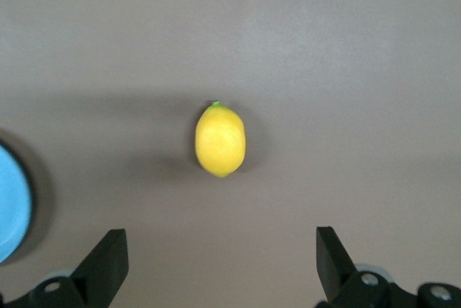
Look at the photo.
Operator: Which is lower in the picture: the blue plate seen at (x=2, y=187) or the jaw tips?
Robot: the jaw tips
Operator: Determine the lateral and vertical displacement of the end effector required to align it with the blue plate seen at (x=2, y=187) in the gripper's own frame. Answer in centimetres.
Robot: left 30.0 / down 6.4
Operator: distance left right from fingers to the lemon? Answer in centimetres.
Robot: left 1.4
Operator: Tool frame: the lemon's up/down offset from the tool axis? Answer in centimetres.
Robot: up 1.3
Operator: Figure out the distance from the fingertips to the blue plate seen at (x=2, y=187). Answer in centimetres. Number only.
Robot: 39.4
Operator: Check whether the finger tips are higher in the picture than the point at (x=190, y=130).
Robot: no
